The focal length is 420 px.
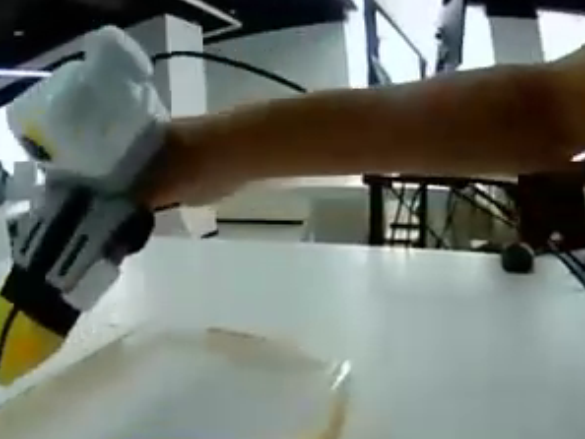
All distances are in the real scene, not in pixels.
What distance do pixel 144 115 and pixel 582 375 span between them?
0.417m

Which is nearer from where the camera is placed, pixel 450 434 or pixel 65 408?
pixel 450 434

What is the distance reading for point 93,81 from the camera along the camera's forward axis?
19.1 centimetres

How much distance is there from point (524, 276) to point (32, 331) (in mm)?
667

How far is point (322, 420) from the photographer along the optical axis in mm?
278

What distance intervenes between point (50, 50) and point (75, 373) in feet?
18.387

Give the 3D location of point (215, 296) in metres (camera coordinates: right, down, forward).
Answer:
(-0.105, 0.104, 0.553)

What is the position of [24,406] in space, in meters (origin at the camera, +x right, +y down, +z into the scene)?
(-0.226, 0.155, 0.272)

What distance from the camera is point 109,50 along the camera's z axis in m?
0.197

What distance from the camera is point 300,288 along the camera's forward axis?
0.582 meters

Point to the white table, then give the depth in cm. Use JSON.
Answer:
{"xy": [550, 410], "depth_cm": 25.8}

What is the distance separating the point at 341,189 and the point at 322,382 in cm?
212.2

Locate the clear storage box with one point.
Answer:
(146, 430)

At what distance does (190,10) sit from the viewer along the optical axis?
4362mm

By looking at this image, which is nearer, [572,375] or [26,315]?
[26,315]

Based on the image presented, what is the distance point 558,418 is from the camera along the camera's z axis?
247 millimetres

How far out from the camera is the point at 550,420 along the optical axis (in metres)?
0.247

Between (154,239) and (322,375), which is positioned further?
(154,239)

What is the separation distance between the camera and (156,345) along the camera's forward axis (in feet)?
1.317
